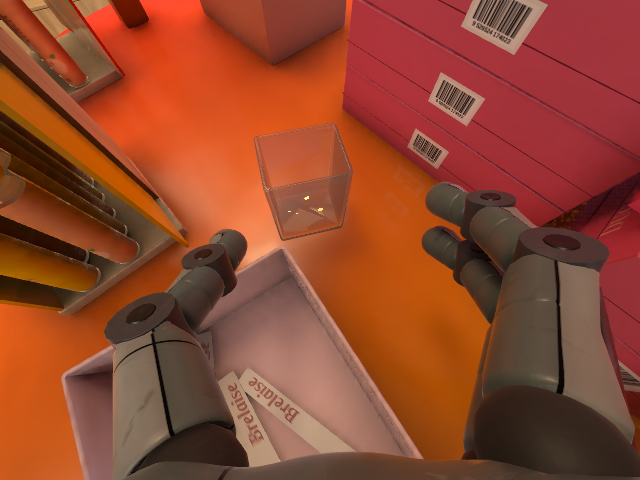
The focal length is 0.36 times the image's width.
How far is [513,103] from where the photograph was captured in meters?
0.173

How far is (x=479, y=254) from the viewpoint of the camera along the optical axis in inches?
4.02

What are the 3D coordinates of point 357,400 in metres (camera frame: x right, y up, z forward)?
(0.028, -0.121, 0.188)

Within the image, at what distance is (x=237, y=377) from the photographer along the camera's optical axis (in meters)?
0.194

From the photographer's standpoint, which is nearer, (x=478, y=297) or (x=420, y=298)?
(x=478, y=297)

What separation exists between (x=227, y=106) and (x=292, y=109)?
0.081 m

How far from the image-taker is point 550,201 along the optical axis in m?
0.197

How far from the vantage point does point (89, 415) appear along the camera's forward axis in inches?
5.30

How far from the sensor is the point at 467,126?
0.677ft

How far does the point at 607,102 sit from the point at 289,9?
12.86 inches

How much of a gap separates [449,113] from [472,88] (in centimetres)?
2.6

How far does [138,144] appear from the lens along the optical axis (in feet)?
0.940

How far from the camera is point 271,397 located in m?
0.187

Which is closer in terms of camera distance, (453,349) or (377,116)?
(453,349)

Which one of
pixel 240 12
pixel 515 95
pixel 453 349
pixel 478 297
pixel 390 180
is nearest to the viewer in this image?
pixel 478 297

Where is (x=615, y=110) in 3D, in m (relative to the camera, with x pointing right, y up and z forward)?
(0.164, 0.072, 0.139)

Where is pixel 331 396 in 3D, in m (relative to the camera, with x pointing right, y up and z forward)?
(0.009, -0.118, 0.189)

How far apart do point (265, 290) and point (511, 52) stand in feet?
0.786

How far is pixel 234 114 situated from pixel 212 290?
10.96 inches

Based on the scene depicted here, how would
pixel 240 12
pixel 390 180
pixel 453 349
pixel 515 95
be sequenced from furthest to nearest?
pixel 240 12 → pixel 390 180 → pixel 453 349 → pixel 515 95

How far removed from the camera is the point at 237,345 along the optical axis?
0.202 meters

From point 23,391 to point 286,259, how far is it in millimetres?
228

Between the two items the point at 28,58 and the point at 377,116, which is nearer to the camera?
the point at 28,58
